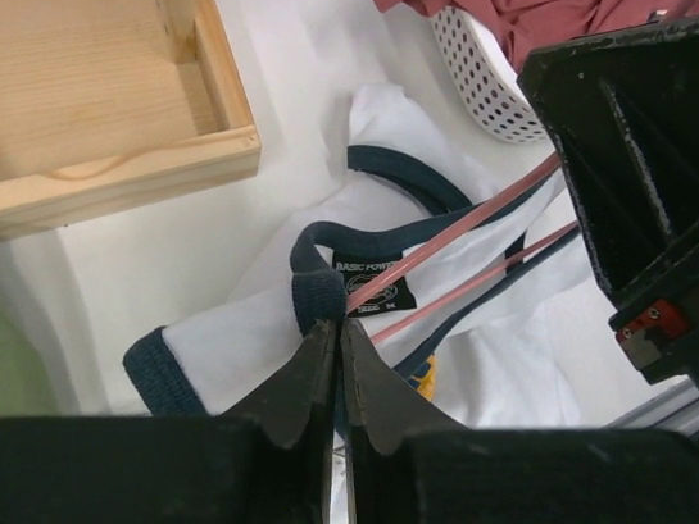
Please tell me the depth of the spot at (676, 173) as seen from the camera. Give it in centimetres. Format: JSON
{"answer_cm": 11.1}

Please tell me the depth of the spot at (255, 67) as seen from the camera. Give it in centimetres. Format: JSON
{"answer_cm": 37.9}

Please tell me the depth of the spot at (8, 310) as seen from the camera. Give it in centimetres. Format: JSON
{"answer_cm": 30.6}

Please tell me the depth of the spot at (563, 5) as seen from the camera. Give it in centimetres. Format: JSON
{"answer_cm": 40.2}

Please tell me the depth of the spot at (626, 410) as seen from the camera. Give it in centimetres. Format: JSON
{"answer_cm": 39.9}

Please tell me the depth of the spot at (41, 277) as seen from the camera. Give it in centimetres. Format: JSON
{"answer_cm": 31.5}

